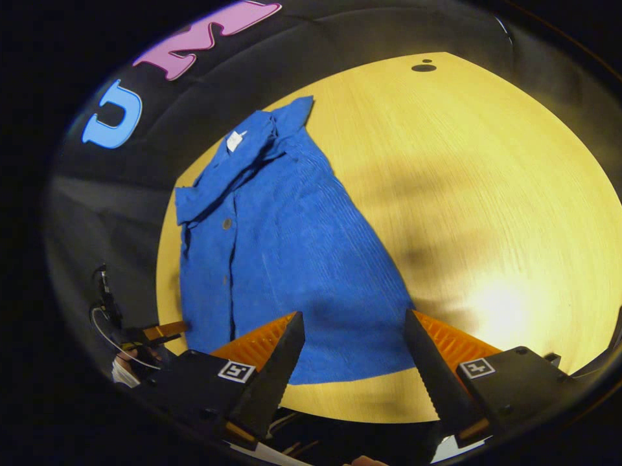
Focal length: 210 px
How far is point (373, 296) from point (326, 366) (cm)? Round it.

10 cm

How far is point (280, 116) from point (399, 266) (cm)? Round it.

42 cm

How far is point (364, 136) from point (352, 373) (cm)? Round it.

32 cm

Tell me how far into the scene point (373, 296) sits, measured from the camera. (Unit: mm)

170 mm

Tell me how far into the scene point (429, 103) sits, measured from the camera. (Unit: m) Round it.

0.21 m

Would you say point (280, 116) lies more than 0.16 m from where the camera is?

yes

